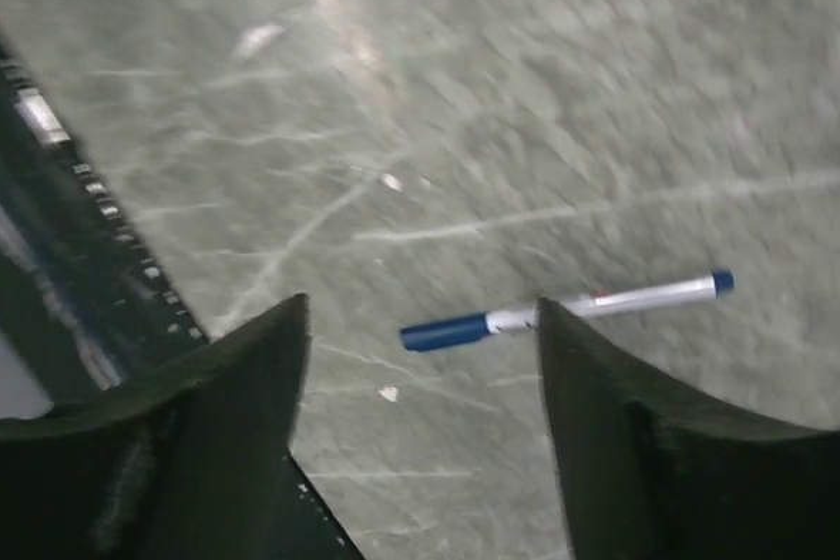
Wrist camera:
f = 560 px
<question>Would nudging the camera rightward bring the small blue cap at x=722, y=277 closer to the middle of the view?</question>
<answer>Yes.</answer>
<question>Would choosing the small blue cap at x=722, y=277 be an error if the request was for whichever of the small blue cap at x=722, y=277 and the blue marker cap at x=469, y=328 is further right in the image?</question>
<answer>No.</answer>
